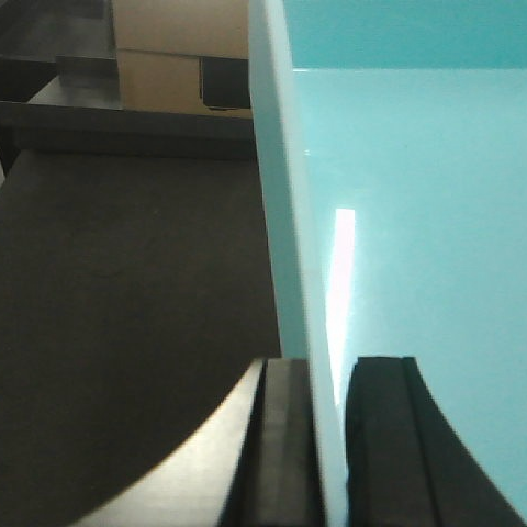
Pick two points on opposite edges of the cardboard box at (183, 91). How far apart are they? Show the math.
True span: about 7.7 cm
Endpoints: (182, 112), (186, 56)
Span in the image = sqrt((186 - 182)^2 + (112 - 56)^2) = 56 px
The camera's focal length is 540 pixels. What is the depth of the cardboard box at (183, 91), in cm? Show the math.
Depth = focal length * true span / span in the image = 540 * 7.7 / 56 = 74.2 cm
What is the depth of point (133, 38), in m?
0.74
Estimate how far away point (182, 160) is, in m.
0.84
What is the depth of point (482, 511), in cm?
6.9
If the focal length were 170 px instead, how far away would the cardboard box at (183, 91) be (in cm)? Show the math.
Depth = focal length * true span / span in the image = 170 * 7.7 / 56 = 23.4 cm
